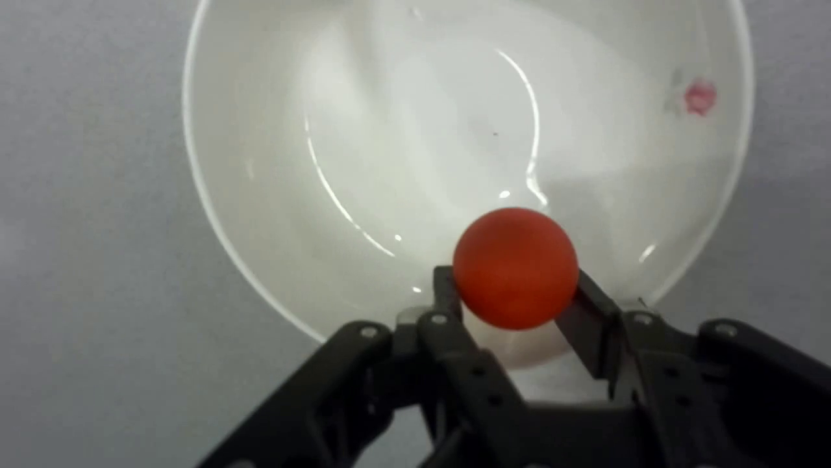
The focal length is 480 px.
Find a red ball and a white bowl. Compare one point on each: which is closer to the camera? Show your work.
Red ball: at (515, 255), depth: about 14.1 cm
White bowl: at (391, 116), depth: about 21.3 cm
Comparison: 14.1 < 21.3
Closer to the camera: red ball
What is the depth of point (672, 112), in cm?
16.8
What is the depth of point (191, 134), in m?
0.16
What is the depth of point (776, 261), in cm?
22.5
